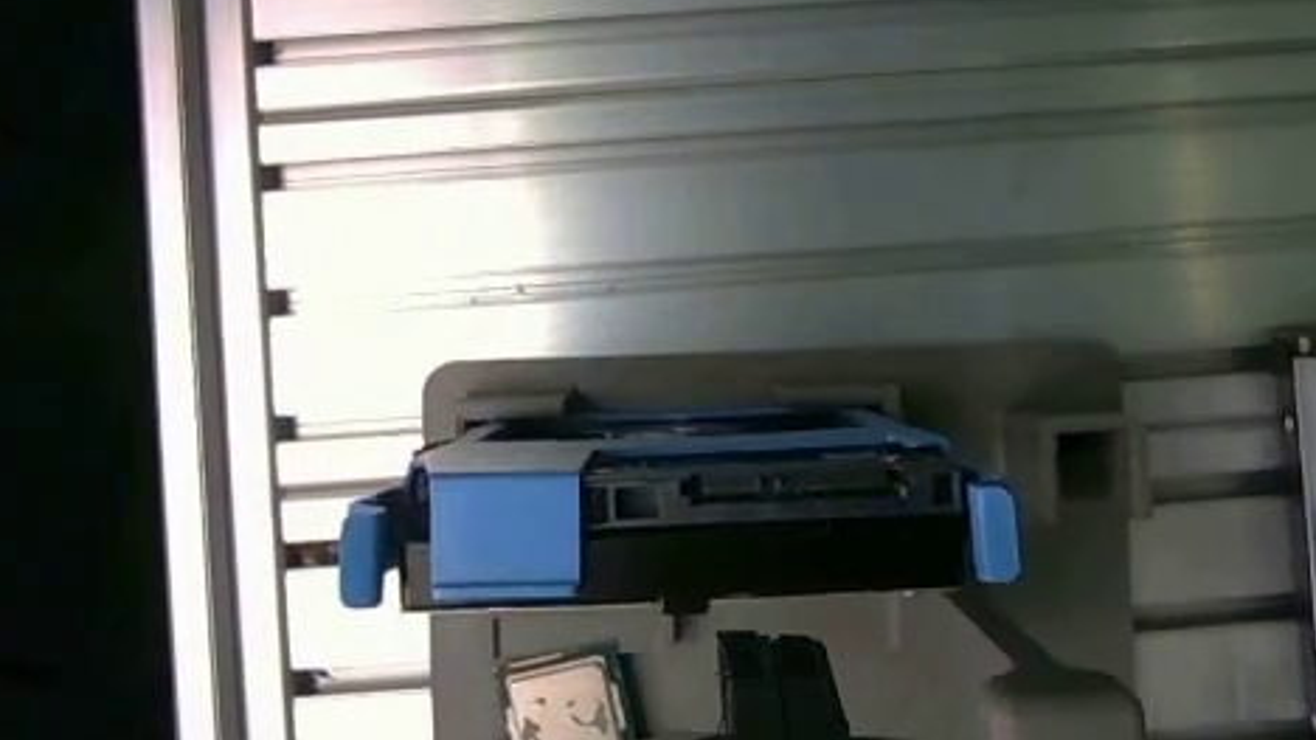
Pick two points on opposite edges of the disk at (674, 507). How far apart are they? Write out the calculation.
True size ≈ 11.2 cm
Endpoints: (345, 518), (1014, 497)
Apparent size = √((1014 − 345)² + (518 − 497)²) = 669 px
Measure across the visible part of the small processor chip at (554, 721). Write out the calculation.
True size ≈ 3.9 cm
Endpoints: (508, 727), (639, 711)
Apparent size = √((639 − 508)² + (727 − 711)²) = 132 px
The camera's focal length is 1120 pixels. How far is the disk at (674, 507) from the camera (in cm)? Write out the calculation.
Depth = focal length × true size ÷ apparent size = 1120 × 11.2 ÷ 669 = 18.8 cm
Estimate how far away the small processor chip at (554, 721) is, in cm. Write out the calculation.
Depth = focal length × true size ÷ apparent size = 1120 × 3.9 ÷ 132 = 33.1 cm
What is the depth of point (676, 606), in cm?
19.6
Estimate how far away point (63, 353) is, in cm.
112.9
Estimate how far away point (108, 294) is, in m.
1.135
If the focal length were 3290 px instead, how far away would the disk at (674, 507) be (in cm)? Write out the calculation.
Depth = focal length × true size ÷ apparent size = 3290 × 11.2 ÷ 669 = 55.1 cm
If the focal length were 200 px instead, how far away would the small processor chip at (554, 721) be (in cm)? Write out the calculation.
Depth = focal length × true size ÷ apparent size = 200 × 3.9 ÷ 132 = 5.9 cm
